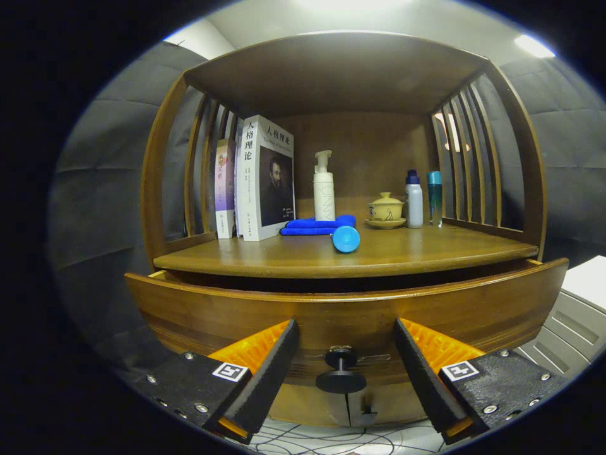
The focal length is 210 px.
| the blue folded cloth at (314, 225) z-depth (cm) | 39 |
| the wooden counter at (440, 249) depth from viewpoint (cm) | 20 |
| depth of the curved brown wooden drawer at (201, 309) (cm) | 16 |
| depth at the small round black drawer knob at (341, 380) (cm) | 10 |
